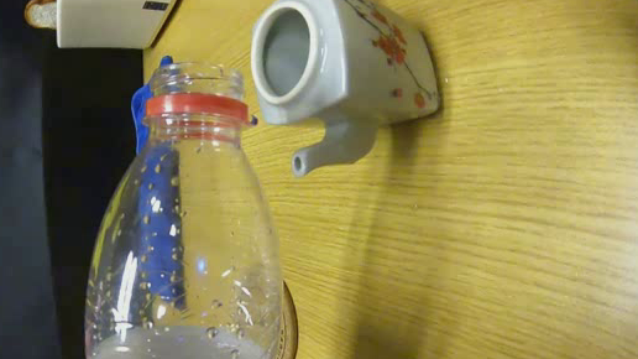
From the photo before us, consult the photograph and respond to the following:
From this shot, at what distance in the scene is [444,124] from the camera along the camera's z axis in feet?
0.599

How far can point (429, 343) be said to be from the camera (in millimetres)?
175

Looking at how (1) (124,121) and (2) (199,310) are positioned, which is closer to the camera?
(2) (199,310)

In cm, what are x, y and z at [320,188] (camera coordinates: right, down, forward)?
(0.1, 0.7, 25.5)

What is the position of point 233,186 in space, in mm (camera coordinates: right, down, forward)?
(-22, 2, 102)

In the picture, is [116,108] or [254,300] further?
[116,108]

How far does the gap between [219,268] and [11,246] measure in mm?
561

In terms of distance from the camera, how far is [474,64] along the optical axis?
16.5 centimetres

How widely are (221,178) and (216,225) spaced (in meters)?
0.015

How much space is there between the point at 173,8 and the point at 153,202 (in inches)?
19.49

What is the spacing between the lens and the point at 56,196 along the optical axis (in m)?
0.494

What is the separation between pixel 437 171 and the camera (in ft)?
0.609

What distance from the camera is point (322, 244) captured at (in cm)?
25.1

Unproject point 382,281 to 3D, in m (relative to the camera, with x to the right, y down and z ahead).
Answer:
(0.036, 0.059, 0.207)

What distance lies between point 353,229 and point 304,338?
9.7 cm

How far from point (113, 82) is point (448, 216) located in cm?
57.2

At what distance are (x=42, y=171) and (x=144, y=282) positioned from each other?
53.9 cm

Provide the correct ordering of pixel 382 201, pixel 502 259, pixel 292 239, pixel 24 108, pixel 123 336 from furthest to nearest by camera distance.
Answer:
1. pixel 24 108
2. pixel 292 239
3. pixel 382 201
4. pixel 502 259
5. pixel 123 336

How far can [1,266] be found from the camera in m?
0.439

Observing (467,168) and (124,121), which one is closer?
(467,168)

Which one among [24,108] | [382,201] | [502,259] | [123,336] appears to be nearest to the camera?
[123,336]

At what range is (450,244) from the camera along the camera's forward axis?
177mm

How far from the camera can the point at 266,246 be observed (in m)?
0.102
